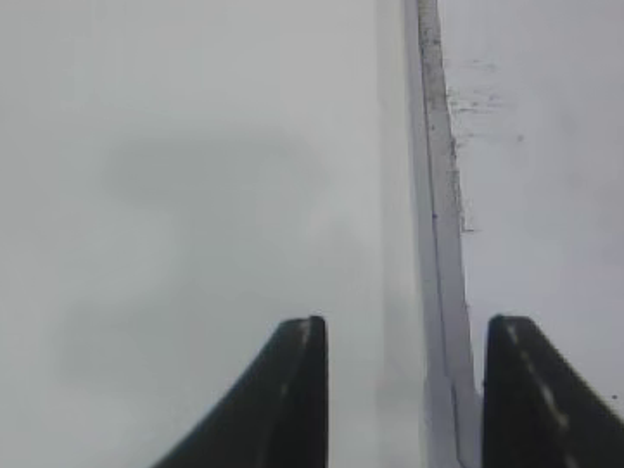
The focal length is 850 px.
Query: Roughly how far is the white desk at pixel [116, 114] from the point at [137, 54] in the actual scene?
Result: About 4.2 centimeters.
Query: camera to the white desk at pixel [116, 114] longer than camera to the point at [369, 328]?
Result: Yes.
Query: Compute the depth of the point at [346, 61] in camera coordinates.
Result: About 44.0 centimeters.
